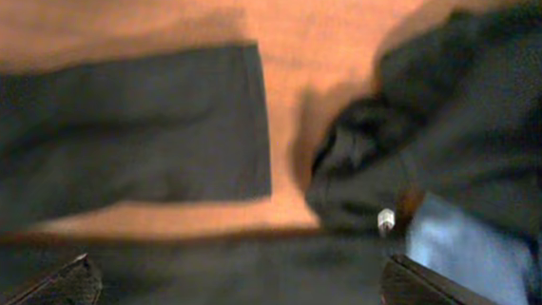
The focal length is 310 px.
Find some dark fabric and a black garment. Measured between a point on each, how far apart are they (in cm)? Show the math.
Dark fabric: at (290, 283), depth: about 28.3 cm
Black garment: at (66, 141), depth: about 29.5 cm
Offset in the image plane: about 25.1 cm
Depth offset = 29.5 - 28.3 = 1.2 cm
Straight-line distance = sqrt(offset in the image plane^2 + depth offset^2) = sqrt(25.1^2 + 1.2^2) = 25.1 cm
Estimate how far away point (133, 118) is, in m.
0.29
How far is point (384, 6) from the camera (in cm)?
28.4
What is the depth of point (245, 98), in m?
0.29
